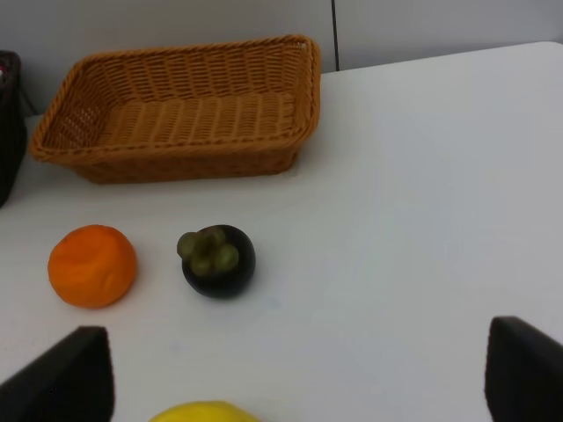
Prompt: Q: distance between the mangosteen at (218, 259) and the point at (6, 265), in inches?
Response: About 9.3 in, straight-line.

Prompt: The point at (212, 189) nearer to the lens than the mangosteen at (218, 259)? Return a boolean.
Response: false

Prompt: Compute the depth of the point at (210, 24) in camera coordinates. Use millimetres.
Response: 674 mm.

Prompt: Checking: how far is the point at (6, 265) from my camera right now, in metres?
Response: About 0.520 m from the camera.

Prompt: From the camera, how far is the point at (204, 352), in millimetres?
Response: Somewhere near 425 mm.

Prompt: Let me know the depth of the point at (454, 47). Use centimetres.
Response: 69.9 cm.

